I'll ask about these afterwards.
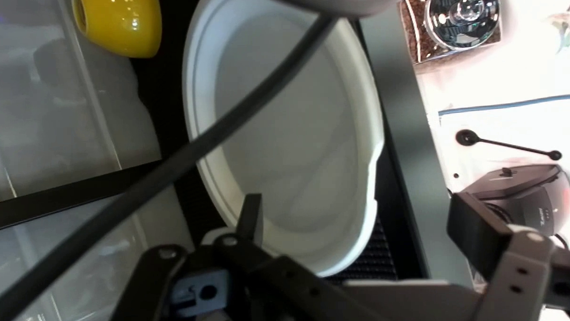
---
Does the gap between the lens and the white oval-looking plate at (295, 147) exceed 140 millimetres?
yes
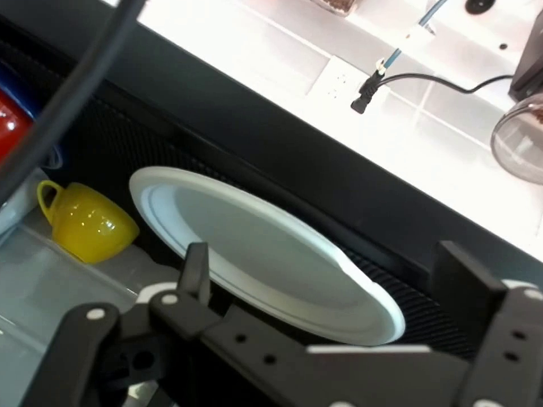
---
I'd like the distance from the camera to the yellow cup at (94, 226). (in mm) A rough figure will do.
425 millimetres
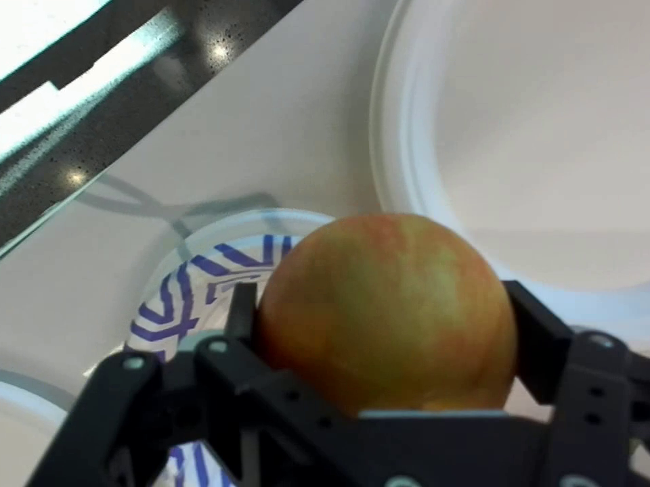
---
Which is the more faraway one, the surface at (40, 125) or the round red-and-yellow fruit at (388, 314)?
the surface at (40, 125)
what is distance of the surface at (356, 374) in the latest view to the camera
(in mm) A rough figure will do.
121 millimetres
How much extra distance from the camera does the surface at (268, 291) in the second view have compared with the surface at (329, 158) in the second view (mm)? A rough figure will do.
133 millimetres
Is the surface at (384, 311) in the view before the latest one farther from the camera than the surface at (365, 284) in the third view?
yes
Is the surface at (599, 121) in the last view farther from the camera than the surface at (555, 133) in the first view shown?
no
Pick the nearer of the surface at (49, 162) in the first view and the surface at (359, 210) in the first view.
the surface at (359, 210) in the first view
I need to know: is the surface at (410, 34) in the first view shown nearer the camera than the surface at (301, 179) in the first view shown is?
no
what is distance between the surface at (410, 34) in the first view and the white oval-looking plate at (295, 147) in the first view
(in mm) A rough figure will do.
530 millimetres
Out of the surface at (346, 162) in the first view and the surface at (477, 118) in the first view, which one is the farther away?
the surface at (477, 118) in the first view
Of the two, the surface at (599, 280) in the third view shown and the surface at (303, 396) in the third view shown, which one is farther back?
the surface at (599, 280) in the third view shown
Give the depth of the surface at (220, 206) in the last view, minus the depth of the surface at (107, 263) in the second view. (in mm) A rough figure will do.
-273 millimetres
